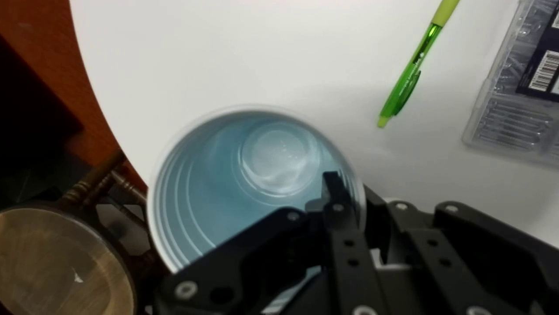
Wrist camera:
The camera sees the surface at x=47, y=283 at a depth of 65 cm.
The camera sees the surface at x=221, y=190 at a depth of 22 cm.
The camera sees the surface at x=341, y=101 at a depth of 29 cm.
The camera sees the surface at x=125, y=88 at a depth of 33 cm.
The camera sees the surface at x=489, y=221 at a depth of 12 cm.
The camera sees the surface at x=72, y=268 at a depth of 63 cm.
